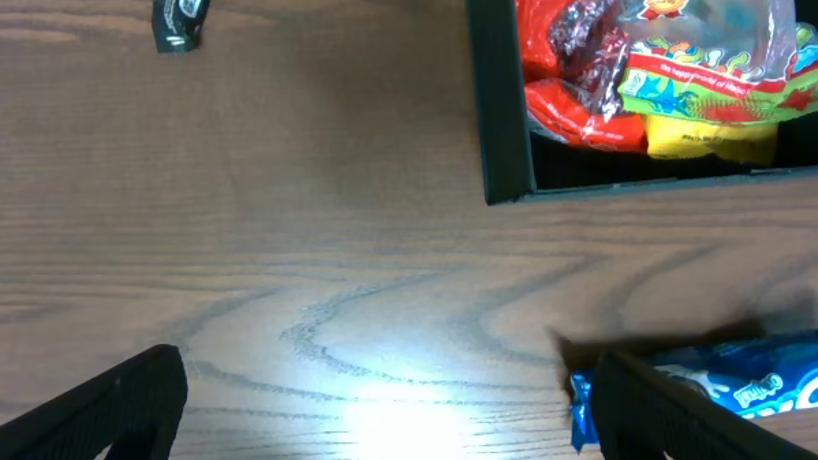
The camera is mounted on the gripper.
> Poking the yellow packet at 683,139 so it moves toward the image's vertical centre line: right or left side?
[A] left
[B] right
[B]
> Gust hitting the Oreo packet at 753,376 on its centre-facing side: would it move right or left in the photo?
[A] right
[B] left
[A]
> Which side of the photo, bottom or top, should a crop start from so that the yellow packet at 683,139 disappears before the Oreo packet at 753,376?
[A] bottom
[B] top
[B]
